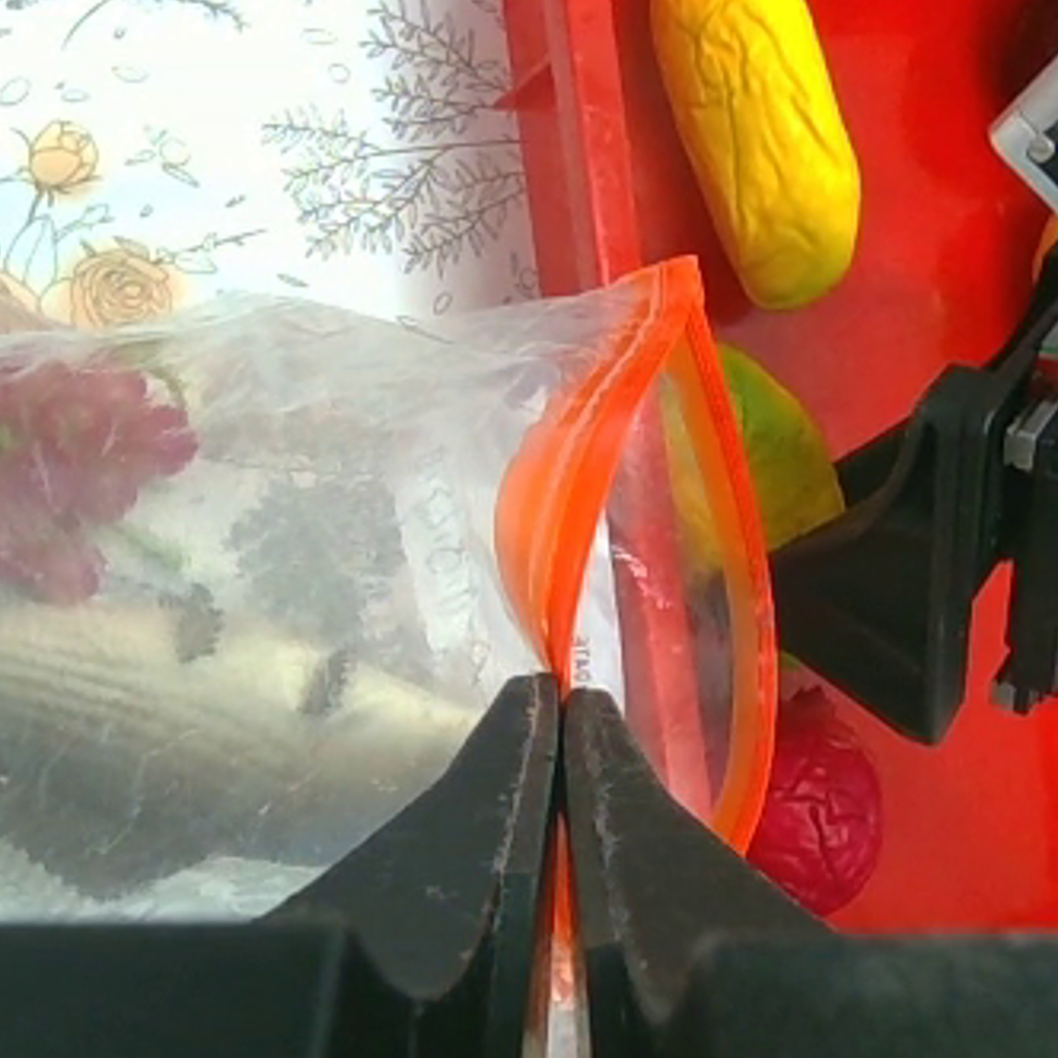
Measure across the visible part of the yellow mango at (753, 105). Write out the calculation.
Physical span: about 4.8 cm
Edges: (678, 131), (830, 80)
Span in pixels = sqrt((830 - 678)^2 + (131 - 80)^2) = 160 px
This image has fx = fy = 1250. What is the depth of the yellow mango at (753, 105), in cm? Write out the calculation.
Depth = focal length * physical span / span in pixels = 1250 * 4.8 / 160 = 37.5 cm
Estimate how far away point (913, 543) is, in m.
0.296
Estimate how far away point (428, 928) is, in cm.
7.7
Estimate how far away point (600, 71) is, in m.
0.316
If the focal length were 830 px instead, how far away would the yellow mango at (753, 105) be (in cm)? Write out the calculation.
Depth = focal length * physical span / span in pixels = 830 * 4.8 / 160 = 24.9 cm
